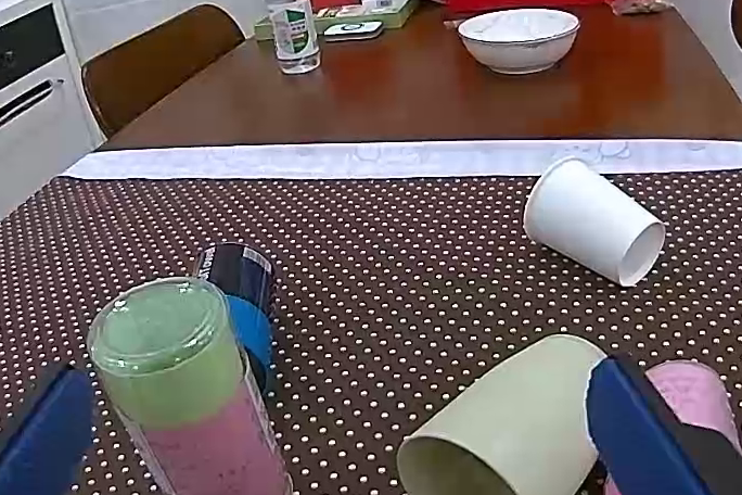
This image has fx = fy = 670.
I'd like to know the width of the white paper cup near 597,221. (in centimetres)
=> 6.0
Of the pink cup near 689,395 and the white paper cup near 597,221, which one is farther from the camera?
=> white paper cup
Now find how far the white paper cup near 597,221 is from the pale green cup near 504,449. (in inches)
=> 9.0
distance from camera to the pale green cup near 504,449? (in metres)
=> 0.258
